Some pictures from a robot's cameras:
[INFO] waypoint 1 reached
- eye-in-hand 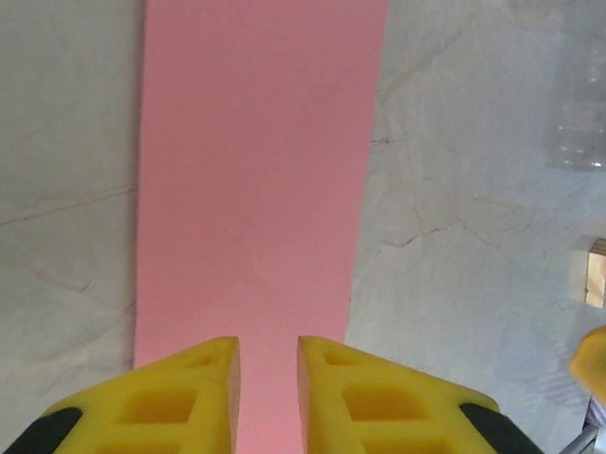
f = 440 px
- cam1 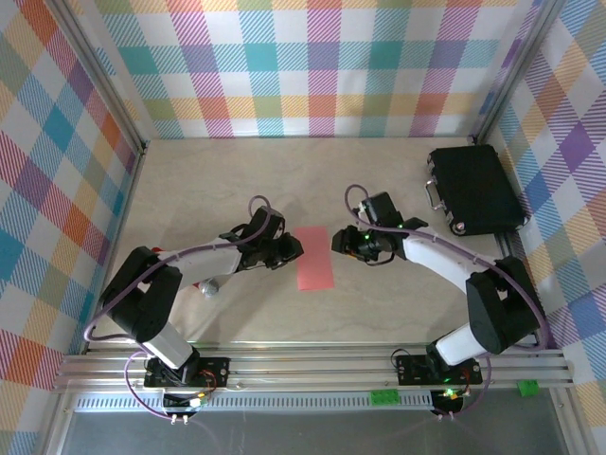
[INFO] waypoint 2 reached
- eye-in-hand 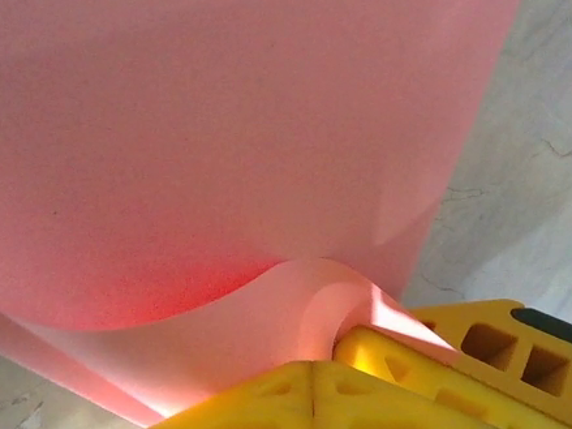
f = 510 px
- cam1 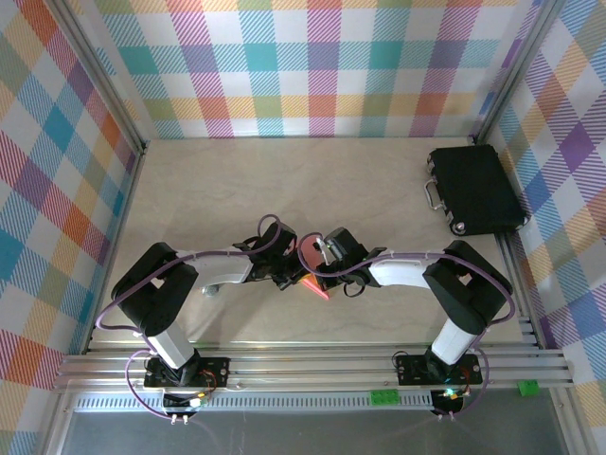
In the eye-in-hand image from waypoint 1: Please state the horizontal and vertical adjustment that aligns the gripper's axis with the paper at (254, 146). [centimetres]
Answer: 0.4 centimetres to the left, 2.3 centimetres up.
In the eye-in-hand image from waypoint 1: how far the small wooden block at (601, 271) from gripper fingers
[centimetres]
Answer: 43.7 centimetres.
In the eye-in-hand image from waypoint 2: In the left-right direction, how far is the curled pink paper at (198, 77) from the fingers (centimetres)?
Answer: 1.6 centimetres to the left.
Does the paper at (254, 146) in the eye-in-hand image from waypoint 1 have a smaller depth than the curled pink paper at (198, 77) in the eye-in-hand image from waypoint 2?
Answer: Nope.
